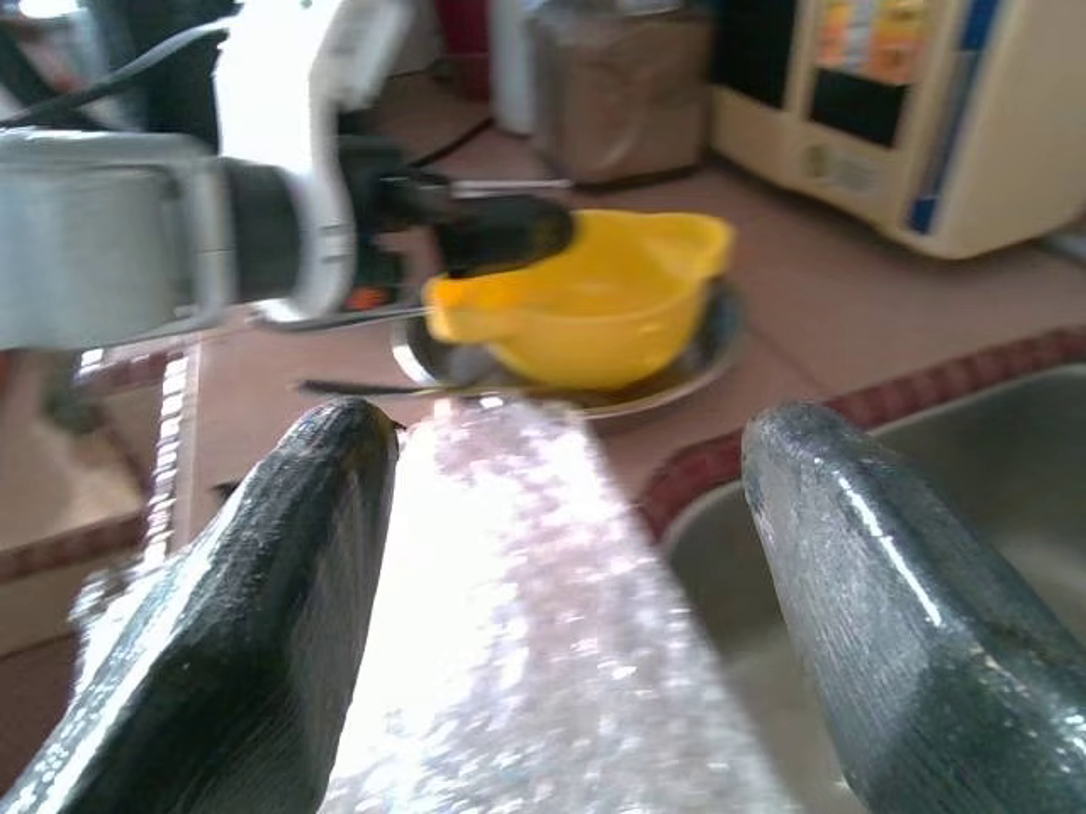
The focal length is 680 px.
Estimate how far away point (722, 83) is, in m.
0.472
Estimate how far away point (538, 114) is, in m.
0.525
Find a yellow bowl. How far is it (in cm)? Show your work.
Location: (548, 321)
Edge pixels: (424, 292), (703, 304)
Apparent size = √((703 − 424)² + (304 − 292)²) = 279 px
Real size ≈ 11.9 cm
Depth = focal length × real size / apparent size = 680 × 11.9 / 279 = 29.0 cm
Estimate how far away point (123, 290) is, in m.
0.188
